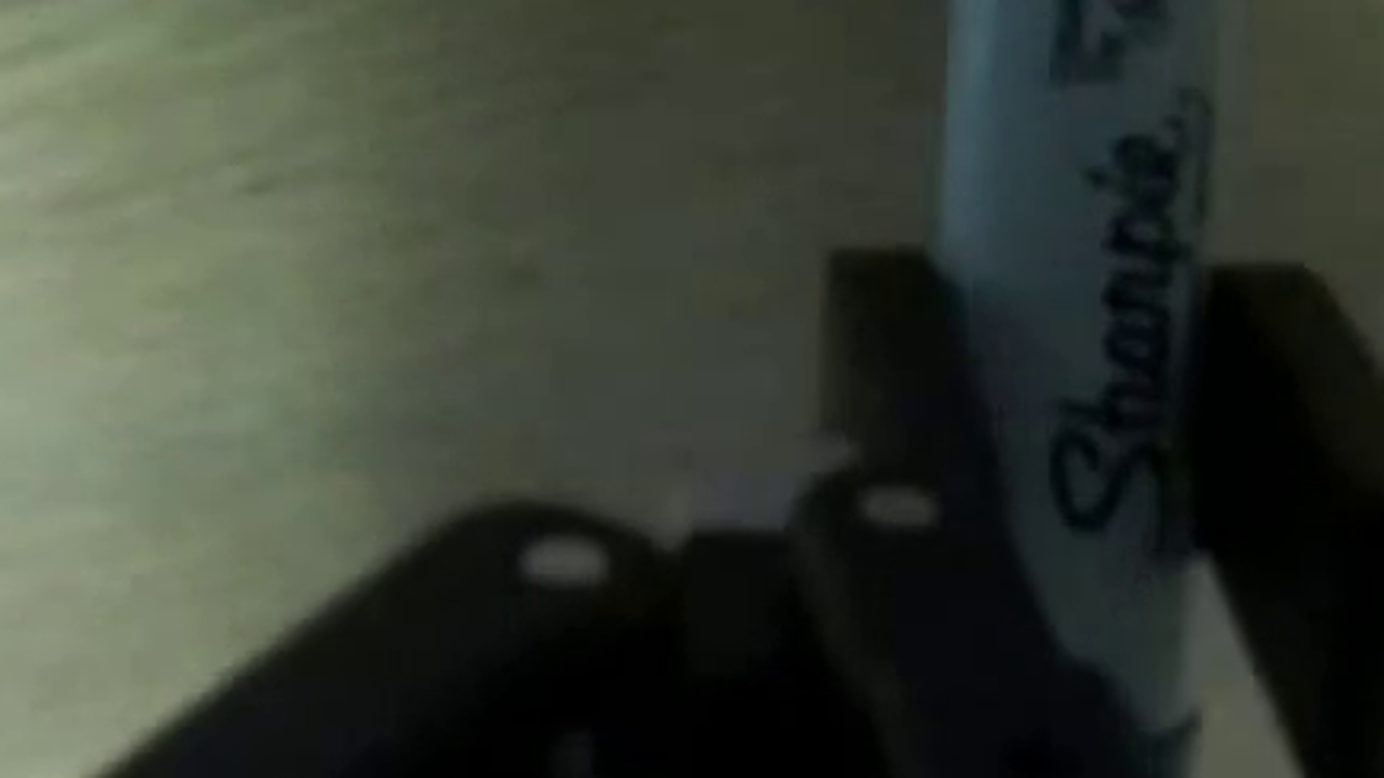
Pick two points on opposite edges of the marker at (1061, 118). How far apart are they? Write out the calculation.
True size: about 1.8 cm
Edges: (945, 112), (1212, 127)
Apparent size = sqrt((1212 - 945)^2 + (127 - 112)^2) = 267 px
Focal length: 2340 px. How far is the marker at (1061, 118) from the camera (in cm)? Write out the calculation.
Depth = focal length * true size / apparent size = 2340 * 1.8 / 267 = 15.8 cm
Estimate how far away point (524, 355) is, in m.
0.254
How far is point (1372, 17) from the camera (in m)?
0.252
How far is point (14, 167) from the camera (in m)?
0.239
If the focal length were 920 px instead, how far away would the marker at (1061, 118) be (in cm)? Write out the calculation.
Depth = focal length * true size / apparent size = 920 * 1.8 / 267 = 6.2 cm
